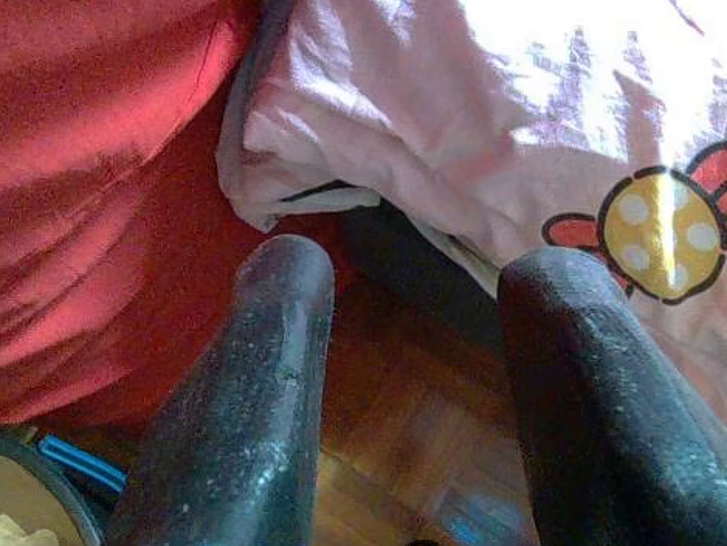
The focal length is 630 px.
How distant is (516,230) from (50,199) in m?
0.238

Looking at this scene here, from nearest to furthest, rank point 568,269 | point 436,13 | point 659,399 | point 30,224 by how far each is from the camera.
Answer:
point 659,399
point 568,269
point 30,224
point 436,13

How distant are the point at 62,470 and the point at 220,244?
196 millimetres

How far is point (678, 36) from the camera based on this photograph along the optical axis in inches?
11.94

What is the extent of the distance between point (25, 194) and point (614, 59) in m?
0.280

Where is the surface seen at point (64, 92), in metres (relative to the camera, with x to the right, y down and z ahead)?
(-0.118, -0.071, 0.241)

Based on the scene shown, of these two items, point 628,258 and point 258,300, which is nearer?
point 258,300

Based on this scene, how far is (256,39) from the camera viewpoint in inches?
15.63

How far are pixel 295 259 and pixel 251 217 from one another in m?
0.415

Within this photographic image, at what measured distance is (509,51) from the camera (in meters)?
0.310

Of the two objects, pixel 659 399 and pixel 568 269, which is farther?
pixel 568 269

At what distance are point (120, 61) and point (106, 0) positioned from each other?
0.132 feet

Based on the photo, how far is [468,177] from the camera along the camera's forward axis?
0.345 meters

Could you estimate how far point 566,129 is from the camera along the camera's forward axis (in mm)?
309

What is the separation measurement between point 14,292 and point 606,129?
31.5 cm

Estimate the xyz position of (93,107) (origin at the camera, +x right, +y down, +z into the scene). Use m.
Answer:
(-0.115, -0.070, 0.260)

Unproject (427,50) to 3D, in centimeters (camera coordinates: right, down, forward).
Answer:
(3.3, -11.9, 32.6)

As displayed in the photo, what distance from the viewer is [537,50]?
0.308 metres

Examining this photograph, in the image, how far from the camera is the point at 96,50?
0.781ft

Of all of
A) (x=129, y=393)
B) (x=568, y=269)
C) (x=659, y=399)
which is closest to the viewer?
(x=659, y=399)

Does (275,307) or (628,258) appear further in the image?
(628,258)

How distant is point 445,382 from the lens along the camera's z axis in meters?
0.714

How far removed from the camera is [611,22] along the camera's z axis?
0.306 m
